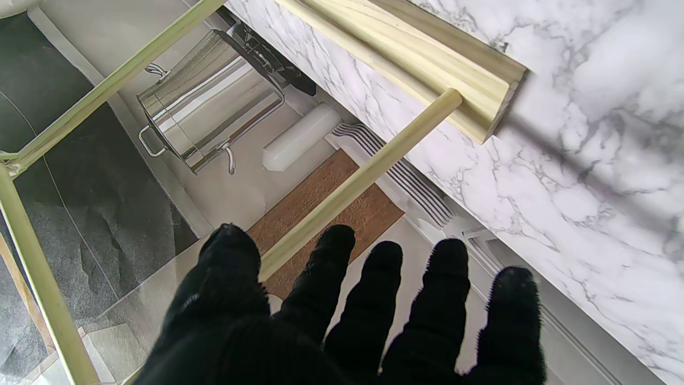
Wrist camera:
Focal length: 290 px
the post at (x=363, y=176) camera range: 21.8cm
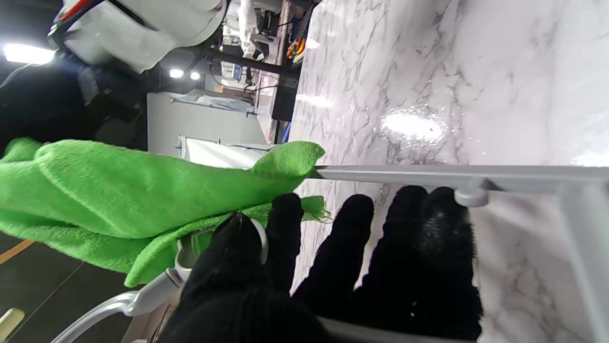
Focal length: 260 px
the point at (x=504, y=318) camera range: 14.5cm
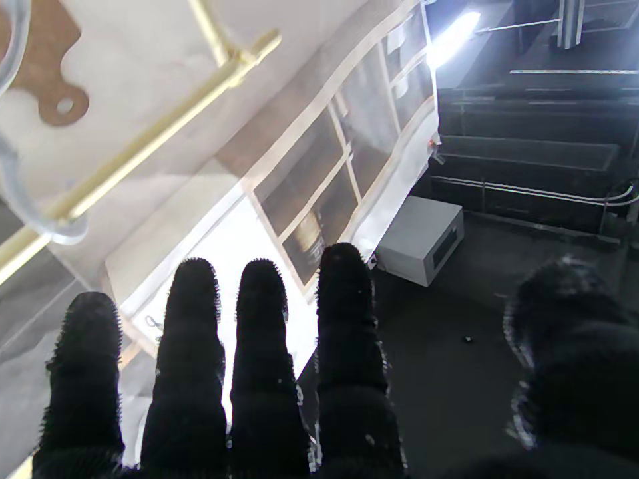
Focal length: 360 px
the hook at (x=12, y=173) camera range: 37.4cm
